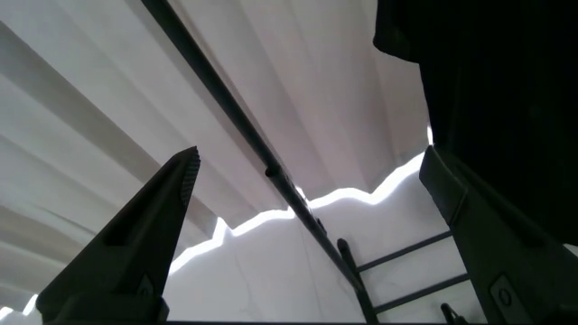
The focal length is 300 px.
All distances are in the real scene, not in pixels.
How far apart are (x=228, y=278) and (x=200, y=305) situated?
0.150 meters

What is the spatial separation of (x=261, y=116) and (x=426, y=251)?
0.716 metres

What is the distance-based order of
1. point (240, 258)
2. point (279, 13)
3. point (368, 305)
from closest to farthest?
point (279, 13)
point (368, 305)
point (240, 258)

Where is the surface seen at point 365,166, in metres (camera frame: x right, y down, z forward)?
(0.286, 0.007, 1.059)

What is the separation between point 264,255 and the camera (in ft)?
3.802

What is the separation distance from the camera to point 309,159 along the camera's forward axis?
1009 mm

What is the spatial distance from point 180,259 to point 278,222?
0.482 m

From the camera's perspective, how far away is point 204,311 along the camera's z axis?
1132 millimetres

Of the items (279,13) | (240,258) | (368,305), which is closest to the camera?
(279,13)

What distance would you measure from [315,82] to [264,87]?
0.460 ft

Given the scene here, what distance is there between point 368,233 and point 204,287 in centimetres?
68.4

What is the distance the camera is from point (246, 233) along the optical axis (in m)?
1.236

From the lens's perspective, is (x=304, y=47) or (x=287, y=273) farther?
(x=287, y=273)

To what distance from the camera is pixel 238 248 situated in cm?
121.5

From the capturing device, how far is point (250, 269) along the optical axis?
1147 mm

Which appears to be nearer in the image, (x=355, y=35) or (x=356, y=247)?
(x=355, y=35)

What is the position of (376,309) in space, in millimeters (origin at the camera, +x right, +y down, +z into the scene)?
(286, 458, 924)

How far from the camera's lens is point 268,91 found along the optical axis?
0.799 meters

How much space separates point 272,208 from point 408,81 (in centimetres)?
69.7

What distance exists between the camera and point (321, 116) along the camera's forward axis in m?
0.884

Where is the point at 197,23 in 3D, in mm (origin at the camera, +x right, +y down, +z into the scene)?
(-195, -313, 641)

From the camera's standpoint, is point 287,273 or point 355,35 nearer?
point 355,35

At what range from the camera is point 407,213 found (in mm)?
1077
